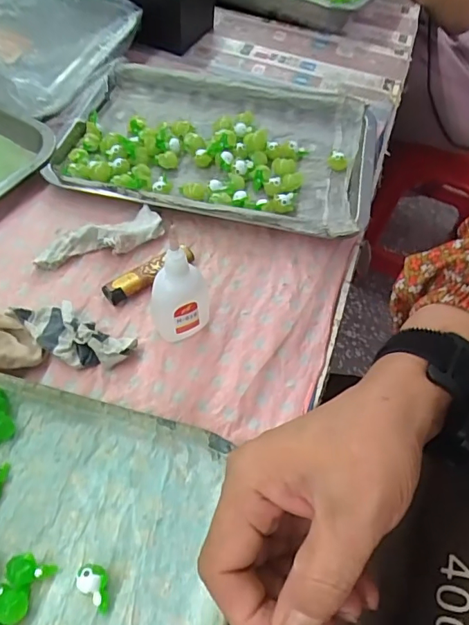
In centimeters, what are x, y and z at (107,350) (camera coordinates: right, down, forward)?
(-9.2, 2.7, 34.4)

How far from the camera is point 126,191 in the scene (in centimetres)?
42.8

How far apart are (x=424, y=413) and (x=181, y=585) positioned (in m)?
0.169

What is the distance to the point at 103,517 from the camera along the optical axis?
0.290m

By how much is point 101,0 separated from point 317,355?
1.552 ft

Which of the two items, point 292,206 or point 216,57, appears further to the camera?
point 216,57

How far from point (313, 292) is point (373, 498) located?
9.41 inches

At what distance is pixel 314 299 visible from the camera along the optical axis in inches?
16.01

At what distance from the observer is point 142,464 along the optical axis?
309mm

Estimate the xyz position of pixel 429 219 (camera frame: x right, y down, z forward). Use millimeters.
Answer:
(594, -284, 1451)

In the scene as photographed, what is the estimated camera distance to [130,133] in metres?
0.500

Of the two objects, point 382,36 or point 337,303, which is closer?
point 337,303

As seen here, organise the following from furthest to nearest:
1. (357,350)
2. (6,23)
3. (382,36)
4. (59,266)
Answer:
(357,350)
(382,36)
(6,23)
(59,266)

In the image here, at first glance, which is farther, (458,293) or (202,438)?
(202,438)

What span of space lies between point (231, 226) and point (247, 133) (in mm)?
119

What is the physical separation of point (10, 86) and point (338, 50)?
1.337 feet

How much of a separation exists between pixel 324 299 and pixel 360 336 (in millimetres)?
859

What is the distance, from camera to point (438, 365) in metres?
0.241

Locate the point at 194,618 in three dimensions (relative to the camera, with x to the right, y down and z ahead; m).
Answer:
(-0.022, 0.168, 0.261)

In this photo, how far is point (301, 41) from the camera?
0.618 m

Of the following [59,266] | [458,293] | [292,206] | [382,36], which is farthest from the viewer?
[382,36]

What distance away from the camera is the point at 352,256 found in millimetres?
440

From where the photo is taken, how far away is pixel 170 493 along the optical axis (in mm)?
301
